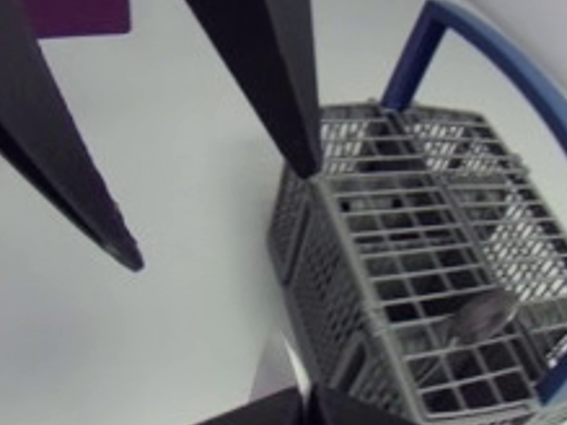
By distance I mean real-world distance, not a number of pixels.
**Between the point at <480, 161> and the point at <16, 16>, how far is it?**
31.7 cm or so.

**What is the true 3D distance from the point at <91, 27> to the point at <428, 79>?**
Approximately 39.7 cm.

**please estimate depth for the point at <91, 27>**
The depth is 63.0 cm.

